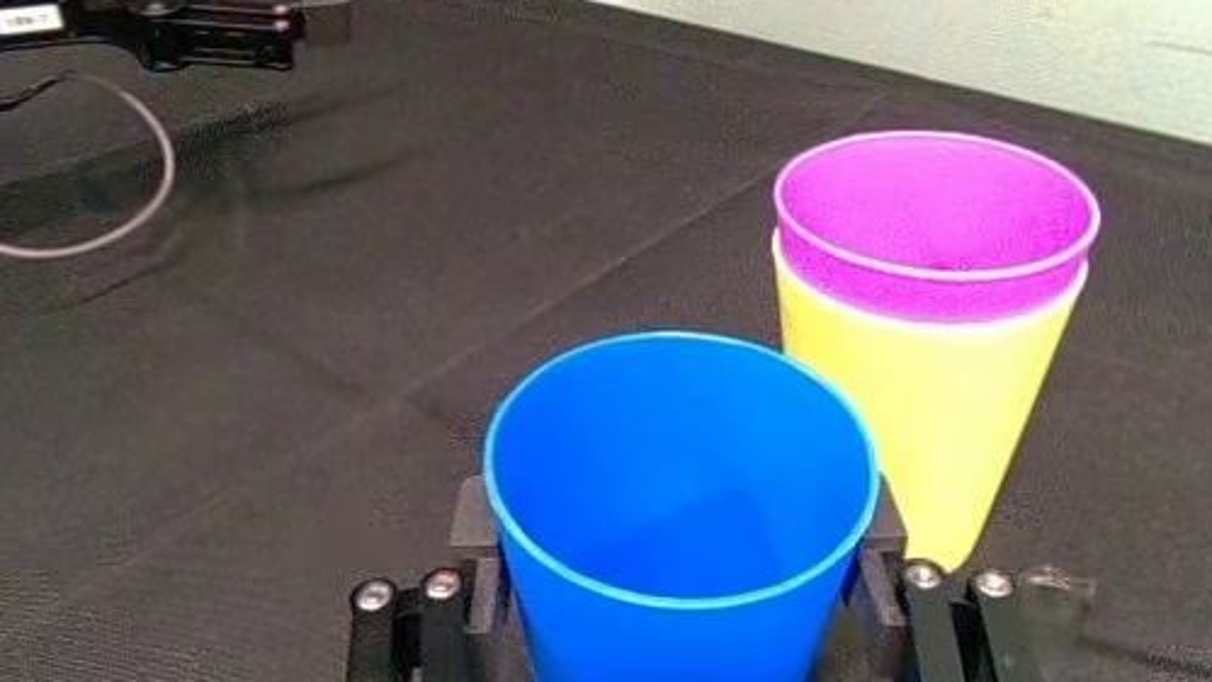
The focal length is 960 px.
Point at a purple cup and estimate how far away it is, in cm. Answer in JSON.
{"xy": [912, 224], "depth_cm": 22.9}
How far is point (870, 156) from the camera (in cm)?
22.2
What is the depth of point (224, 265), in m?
0.378
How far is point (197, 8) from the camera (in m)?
0.341
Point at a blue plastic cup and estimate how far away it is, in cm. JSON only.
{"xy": [681, 479], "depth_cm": 19.5}
